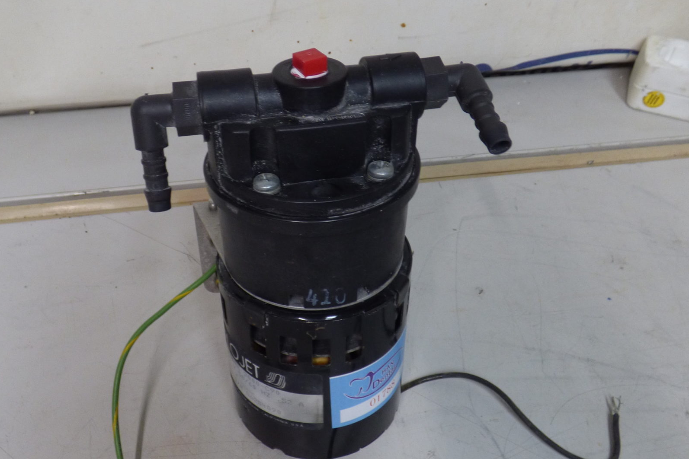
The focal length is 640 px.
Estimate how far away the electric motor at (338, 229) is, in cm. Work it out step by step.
Edges: (314, 49), (314, 458)
Actual size: about 17.8 cm
Size in the image = 458 - 49 = 409 px
Depth = focal length * actual size / size in the image = 640 * 17.8 / 409 = 27.9 cm
